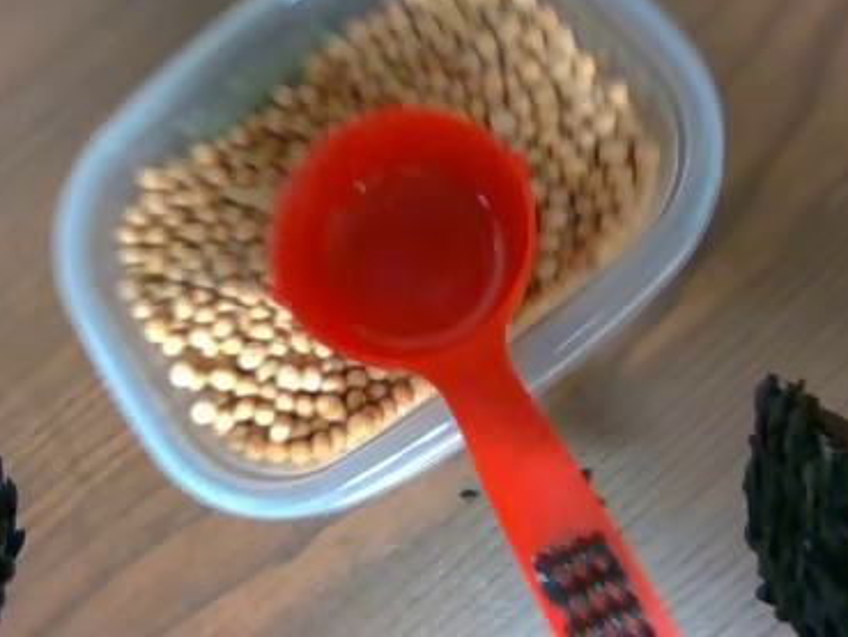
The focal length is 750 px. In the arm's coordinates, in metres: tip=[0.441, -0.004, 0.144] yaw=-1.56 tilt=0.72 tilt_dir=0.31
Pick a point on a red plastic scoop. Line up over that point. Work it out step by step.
Red plastic scoop: pixel (403, 219)
Where the gripper would land: (440, 458)
Offset right in the image ≈ -0.010 m
Offset up in the image ≈ 0.057 m
Image right, in the arm's axes = (cos(yaw), sin(yaw)) = (cos(-1.56), sin(-1.56)) = (0.011, -1.000)
Image up, in the arm's axes = (-sin(yaw), cos(yaw)) = (1.000, 0.011)
Move = offset right × image right + offset up × image up = -0.010 × (0.011, -1.000) + 0.057 × (1.000, 0.011) = (0.057, 0.011) m
New position = tip + move = (0.441, -0.004) + (0.057, 0.011) = (0.498, 0.007) m
Distance to move = √(0.057² + 0.011²) = 0.058 m
Lined up already (within 0.02 m)? 0.058 ≥ 0.02, so no
